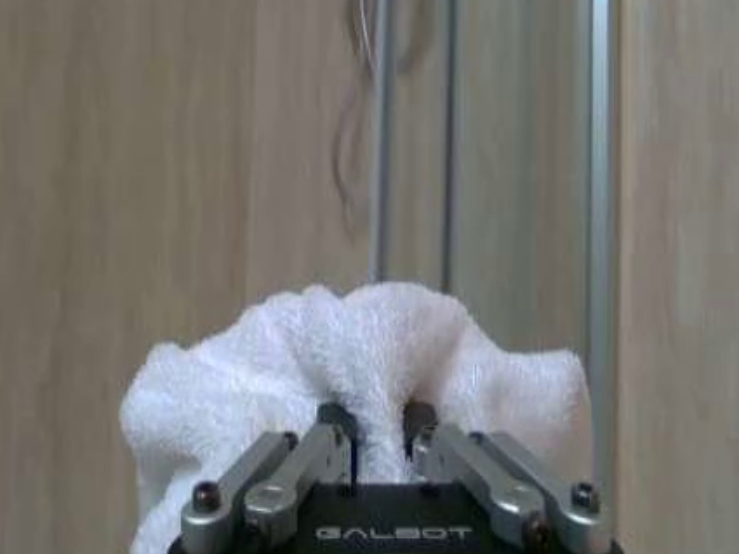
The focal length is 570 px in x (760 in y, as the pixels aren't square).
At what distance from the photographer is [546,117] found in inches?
36.12

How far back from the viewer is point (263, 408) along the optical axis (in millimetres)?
197

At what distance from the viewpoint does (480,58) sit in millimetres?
1016

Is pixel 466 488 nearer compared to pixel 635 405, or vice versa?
pixel 466 488

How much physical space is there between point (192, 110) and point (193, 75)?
0.063m

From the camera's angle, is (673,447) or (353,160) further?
(353,160)

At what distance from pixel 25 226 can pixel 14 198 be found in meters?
0.042

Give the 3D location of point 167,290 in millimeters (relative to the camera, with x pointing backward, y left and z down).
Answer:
(-1220, 445, 21)

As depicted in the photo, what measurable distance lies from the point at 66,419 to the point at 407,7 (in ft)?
3.000

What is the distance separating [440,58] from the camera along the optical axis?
1.075 meters

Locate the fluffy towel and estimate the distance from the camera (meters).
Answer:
[359,358], 0.199 meters

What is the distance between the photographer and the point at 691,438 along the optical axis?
0.764 m

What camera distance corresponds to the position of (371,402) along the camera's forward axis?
193 millimetres

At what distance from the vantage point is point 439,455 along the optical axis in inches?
6.51

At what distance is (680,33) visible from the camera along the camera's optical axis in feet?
2.527

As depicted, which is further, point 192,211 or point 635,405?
point 192,211

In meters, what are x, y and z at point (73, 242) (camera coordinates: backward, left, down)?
(-1.079, 0.585, -0.052)

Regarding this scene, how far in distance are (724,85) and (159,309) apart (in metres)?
1.064
